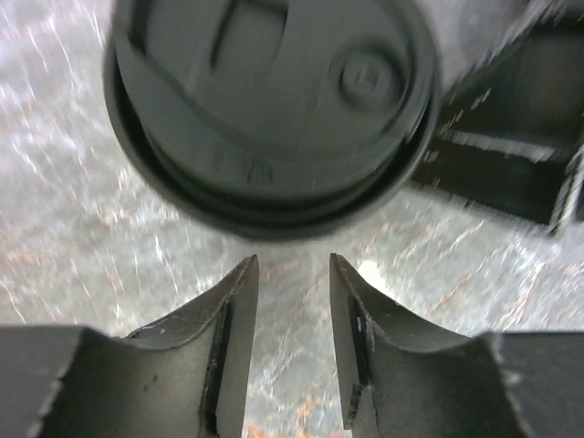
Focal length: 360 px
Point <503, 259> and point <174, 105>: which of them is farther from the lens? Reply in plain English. Point <503, 259> sits farther back.
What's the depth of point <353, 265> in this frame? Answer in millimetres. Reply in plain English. About 184 mm.
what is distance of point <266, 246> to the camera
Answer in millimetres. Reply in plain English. It's 181 mm away.
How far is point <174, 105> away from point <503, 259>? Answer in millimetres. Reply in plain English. Somewhere around 178 mm.
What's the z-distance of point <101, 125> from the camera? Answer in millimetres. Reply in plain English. Somewhere near 180 mm.
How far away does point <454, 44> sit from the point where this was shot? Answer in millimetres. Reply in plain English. Roughly 196 mm.
